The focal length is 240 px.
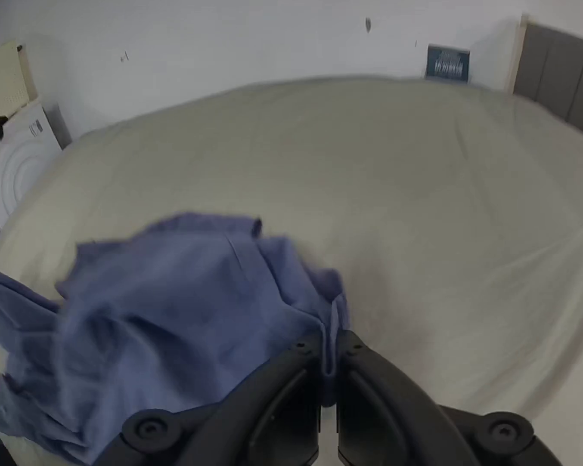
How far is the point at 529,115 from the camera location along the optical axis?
1.251 ft

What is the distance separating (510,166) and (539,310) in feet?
0.808

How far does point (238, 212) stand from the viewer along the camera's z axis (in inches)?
11.36

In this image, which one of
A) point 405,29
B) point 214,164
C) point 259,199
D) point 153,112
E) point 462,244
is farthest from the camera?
point 153,112

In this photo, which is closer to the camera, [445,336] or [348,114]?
[445,336]

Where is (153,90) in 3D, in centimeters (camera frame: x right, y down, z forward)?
(-60.4, -58.0, 81.9)

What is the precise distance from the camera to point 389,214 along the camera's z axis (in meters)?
0.248

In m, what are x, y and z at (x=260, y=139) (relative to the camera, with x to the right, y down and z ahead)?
(-0.057, -0.162, 0.408)

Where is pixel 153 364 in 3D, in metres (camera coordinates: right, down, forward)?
(-0.121, 0.109, 0.170)

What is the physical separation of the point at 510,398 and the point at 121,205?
54.8cm

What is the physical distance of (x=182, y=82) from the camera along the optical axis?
31.39 inches

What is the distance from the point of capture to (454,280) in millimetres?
186

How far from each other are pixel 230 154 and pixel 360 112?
0.266m

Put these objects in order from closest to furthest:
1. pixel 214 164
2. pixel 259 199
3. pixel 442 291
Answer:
pixel 442 291
pixel 259 199
pixel 214 164

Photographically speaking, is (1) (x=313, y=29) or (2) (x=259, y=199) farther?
(1) (x=313, y=29)

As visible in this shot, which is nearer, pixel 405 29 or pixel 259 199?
pixel 259 199

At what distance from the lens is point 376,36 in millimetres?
617

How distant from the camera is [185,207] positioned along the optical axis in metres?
0.315

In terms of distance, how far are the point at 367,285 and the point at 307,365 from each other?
0.447 feet

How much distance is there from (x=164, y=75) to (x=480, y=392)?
119.6 centimetres

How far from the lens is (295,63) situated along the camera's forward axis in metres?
0.728

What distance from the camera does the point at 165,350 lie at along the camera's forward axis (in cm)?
18.0

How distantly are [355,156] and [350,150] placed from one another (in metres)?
0.018
